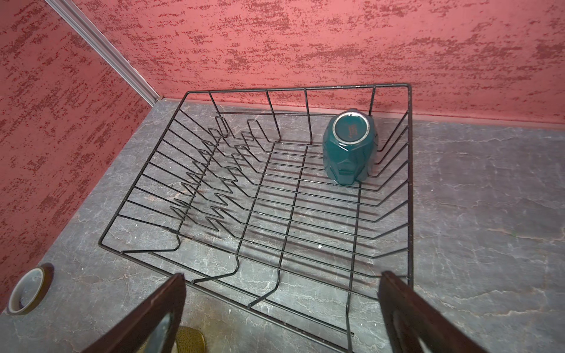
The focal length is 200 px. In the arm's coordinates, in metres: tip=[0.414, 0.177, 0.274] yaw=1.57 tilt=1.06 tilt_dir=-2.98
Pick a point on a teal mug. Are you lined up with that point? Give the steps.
Teal mug: at (350, 135)
Where the gripper would land if lowered straight down: (325, 299)
Offset right in the image ≈ 0.068 m
Offset up in the image ≈ 0.172 m
Image right, in the arm's axes = (cos(yaw), sin(yaw)) = (cos(1.57), sin(1.57)) = (0.001, 1.000)
Image up, in the arm's axes = (-sin(yaw), cos(yaw)) = (-1.000, 0.001)
Move = offset right × image right + offset up × image up = 0.068 × (0.001, 1.000) + 0.172 × (-1.000, 0.001) = (-0.172, 0.068) m
New position = tip + move = (0.414, 0.177) + (-0.172, 0.068) = (0.242, 0.245) m
Distance to move = √((-0.172)² + 0.068²) = 0.185 m
Lined up (within 0.02 m)? 0.185 ≥ 0.02, so no
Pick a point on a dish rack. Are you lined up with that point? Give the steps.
Dish rack: at (234, 212)
Where the gripper would land if lowered straight down: (325, 299)
Offset right in the image ≈ -0.166 m
Offset up in the image ≈ 0.149 m
Image right, in the arm's axes = (cos(yaw), sin(yaw)) = (cos(1.57), sin(1.57)) = (0.001, 1.000)
Image up, in the arm's axes = (-sin(yaw), cos(yaw)) = (-1.000, 0.001)
Move = offset right × image right + offset up × image up = -0.166 × (0.001, 1.000) + 0.149 × (-1.000, 0.001) = (-0.149, -0.166) m
New position = tip + move = (0.414, 0.177) + (-0.149, -0.166) = (0.265, 0.011) m
Distance to move = √((-0.149)² + (-0.166)²) = 0.223 m
Lined up (within 0.02 m)? 0.223 ≥ 0.02, so no
